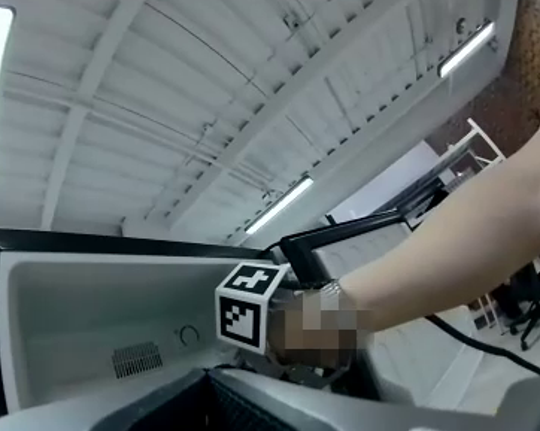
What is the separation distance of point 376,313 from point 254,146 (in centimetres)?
236.2

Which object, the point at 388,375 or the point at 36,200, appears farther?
the point at 36,200

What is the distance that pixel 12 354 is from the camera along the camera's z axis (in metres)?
0.061

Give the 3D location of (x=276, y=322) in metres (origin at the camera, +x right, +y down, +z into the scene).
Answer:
(0.011, 0.113, 0.227)

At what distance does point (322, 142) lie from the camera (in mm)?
3216

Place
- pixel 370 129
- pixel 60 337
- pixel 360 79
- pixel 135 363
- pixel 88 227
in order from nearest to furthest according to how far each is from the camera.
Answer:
pixel 60 337
pixel 135 363
pixel 88 227
pixel 360 79
pixel 370 129

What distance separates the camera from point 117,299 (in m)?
0.210

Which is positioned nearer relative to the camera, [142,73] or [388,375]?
[388,375]

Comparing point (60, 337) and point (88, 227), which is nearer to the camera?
point (60, 337)

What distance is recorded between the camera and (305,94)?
2.379 meters

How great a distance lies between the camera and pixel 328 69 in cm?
205.7

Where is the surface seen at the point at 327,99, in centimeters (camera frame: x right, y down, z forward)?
(69.1, -131.7, 258.8)

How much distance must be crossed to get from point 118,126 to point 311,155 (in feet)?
8.259

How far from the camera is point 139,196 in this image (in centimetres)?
224.9

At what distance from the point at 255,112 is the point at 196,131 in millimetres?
634

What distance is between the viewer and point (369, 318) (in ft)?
0.667

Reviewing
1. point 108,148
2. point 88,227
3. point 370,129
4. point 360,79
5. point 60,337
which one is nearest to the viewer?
point 60,337

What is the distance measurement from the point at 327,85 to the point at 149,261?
2.761 m

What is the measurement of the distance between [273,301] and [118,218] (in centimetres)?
274.2

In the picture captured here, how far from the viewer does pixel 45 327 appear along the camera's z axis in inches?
6.51

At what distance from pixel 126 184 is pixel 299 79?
198.7cm

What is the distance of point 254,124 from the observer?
2.290 meters

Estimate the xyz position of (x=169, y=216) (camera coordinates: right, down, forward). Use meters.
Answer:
(-1.312, -0.010, 2.789)
